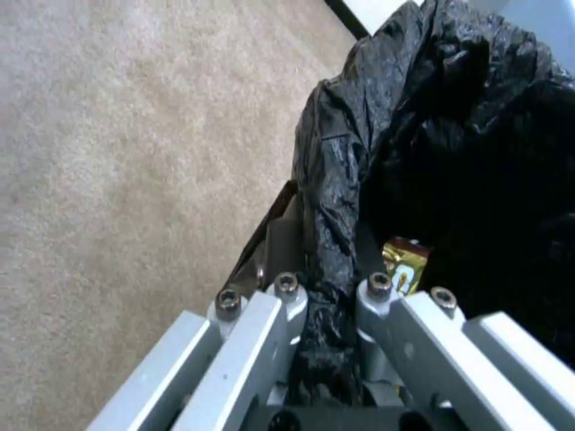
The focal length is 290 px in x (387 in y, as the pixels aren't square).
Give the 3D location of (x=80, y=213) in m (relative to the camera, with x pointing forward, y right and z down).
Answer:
(0.357, -0.256, -0.002)

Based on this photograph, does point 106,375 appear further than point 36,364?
Yes

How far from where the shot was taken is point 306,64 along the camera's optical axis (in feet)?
2.896

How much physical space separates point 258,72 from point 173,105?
0.871 feet

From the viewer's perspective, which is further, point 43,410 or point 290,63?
point 290,63

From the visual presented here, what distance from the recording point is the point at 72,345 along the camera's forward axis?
1.014 ft

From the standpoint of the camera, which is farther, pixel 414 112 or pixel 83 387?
pixel 83 387

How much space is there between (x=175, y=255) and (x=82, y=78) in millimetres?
234

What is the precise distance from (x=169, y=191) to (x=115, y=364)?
193 mm

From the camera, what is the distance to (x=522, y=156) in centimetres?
17.3

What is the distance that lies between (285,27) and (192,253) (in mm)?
655

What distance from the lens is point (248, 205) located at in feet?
1.770

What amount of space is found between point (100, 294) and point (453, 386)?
0.381 meters

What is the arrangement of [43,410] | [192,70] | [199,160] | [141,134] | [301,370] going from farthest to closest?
[192,70] > [199,160] > [141,134] > [43,410] > [301,370]

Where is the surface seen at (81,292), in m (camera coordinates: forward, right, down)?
(0.329, -0.236, 0.066)

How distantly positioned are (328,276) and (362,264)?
0.047ft

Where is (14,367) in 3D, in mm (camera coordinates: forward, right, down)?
(276, -262, 109)

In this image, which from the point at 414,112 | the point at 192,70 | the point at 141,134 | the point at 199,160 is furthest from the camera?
the point at 192,70

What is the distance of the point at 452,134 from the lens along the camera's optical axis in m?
0.171

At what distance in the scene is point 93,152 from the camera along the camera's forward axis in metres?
0.392

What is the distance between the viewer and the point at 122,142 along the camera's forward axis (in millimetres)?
422

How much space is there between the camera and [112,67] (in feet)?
1.489

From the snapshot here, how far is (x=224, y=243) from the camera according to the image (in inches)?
18.74
